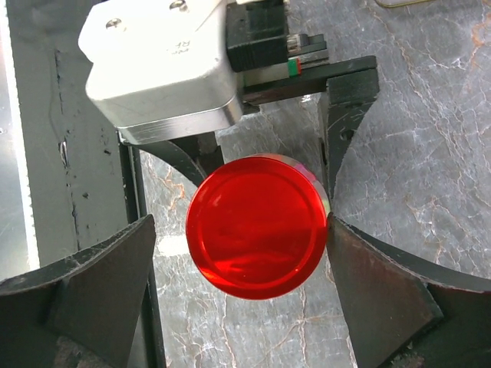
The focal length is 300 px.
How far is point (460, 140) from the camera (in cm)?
23.2
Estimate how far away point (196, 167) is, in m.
0.187
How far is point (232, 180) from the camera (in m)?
0.136
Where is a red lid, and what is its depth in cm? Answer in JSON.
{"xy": [256, 222], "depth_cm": 13.4}
